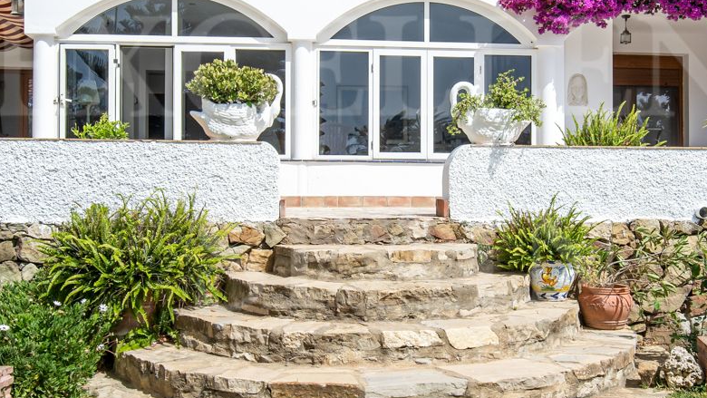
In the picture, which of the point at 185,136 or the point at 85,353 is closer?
the point at 85,353

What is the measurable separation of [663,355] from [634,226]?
1.97m

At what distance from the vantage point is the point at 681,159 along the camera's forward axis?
870 centimetres

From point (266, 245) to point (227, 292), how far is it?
0.74 m

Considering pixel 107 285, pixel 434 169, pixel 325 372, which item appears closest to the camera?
pixel 325 372

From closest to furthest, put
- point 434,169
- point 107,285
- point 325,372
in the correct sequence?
point 325,372 → point 107,285 → point 434,169

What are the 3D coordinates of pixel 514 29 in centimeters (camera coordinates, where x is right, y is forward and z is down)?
(219, 1201, -230)

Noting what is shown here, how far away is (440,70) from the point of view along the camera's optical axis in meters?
12.1

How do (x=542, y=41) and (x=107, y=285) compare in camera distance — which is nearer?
(x=107, y=285)

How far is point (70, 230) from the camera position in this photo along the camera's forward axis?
814cm

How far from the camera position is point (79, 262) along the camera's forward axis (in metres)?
7.67

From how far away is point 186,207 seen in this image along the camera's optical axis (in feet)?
27.3

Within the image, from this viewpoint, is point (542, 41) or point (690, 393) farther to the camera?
point (542, 41)

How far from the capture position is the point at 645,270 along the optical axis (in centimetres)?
845

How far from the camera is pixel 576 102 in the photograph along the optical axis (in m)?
12.4

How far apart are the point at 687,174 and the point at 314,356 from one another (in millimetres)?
4391

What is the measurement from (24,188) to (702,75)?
11695 mm

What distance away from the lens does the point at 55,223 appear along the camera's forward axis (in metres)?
8.33

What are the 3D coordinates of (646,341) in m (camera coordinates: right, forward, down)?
(2.69, 8.13, 1.30)

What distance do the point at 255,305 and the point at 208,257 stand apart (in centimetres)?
74

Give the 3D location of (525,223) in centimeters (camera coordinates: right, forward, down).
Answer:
(158, 816, 22)

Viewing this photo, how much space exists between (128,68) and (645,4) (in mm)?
6808

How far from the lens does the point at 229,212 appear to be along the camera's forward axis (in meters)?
8.36
